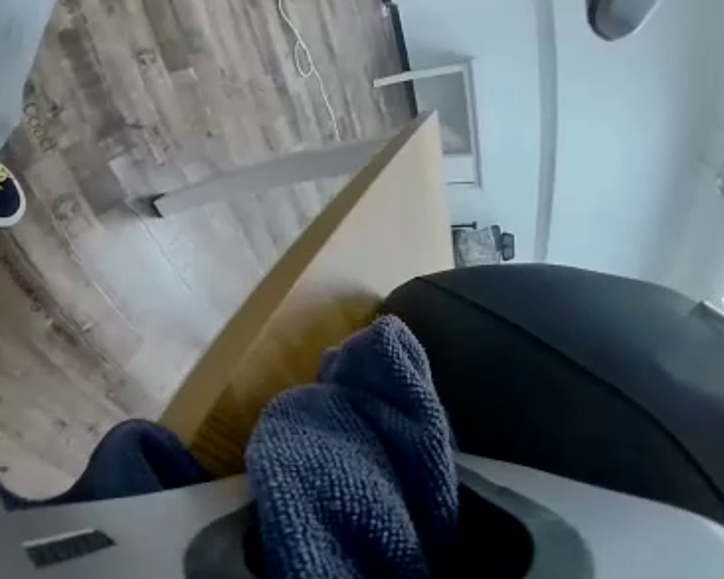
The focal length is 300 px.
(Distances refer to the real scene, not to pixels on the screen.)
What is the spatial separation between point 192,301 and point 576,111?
334.6cm

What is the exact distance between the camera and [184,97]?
2.584 ft

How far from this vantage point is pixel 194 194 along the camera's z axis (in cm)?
68.3

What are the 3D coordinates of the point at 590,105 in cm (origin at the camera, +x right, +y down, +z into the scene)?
(208.8, -177.4, 210.4)

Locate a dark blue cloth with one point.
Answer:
(349, 483)

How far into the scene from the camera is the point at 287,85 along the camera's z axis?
4.068ft

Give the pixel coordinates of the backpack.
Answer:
(620, 398)

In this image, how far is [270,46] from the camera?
1093mm

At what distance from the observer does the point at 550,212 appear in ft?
9.77

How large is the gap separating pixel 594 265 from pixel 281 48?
12.726ft

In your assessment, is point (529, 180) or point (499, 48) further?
point (529, 180)

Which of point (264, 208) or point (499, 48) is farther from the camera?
point (499, 48)

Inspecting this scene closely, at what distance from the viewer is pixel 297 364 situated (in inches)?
5.88

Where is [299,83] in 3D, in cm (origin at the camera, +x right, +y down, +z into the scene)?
(-31.9, -100.3, 131.1)

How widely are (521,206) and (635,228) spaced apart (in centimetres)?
139.3

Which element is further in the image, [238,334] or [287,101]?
[287,101]

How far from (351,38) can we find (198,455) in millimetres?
2405

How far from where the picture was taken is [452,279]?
0.19 meters

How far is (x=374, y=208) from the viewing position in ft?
0.79
